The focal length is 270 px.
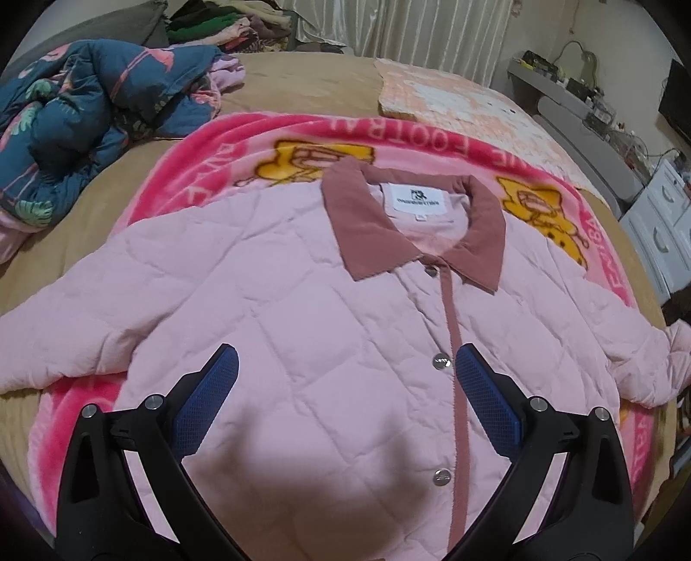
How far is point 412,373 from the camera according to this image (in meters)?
0.196

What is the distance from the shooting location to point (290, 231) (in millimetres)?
259

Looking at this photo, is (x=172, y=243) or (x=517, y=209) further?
(x=517, y=209)

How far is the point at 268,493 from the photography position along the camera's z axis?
0.428 ft

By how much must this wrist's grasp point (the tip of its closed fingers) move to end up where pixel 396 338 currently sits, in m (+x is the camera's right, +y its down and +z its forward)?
(0.043, 0.018, 0.081)

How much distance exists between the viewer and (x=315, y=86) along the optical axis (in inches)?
25.53

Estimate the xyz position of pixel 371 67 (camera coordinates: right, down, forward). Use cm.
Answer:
(11.4, -89.0, 88.3)

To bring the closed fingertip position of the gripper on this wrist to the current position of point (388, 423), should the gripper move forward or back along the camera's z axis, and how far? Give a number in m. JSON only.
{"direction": "forward", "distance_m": 0.040}

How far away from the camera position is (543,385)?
0.187m

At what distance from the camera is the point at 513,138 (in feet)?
1.917

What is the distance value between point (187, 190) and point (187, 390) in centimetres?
32.8

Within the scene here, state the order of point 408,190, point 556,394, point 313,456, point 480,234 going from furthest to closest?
point 408,190 > point 480,234 > point 556,394 > point 313,456

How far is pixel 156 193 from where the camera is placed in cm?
31.5

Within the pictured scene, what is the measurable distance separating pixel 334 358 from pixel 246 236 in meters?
0.145

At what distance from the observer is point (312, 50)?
1.532m

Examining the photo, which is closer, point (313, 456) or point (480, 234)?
point (313, 456)

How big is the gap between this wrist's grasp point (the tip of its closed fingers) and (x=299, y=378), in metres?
0.077

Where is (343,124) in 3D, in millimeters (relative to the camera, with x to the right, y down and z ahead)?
(-4, -257, 404)

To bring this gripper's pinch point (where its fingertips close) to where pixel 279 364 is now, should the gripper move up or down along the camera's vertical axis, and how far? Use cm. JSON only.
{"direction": "down", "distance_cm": 3.3}

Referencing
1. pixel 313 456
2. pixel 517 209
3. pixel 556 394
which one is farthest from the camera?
pixel 517 209

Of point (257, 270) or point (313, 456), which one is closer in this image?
point (313, 456)

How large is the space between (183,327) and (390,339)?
172 millimetres

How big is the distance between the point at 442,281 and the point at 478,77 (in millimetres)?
2620

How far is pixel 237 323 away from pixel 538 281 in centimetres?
32.2

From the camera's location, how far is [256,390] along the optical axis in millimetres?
174

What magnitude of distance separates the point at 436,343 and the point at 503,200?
1.015ft

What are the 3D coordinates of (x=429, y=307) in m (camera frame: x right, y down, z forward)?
(0.076, 0.030, 0.231)
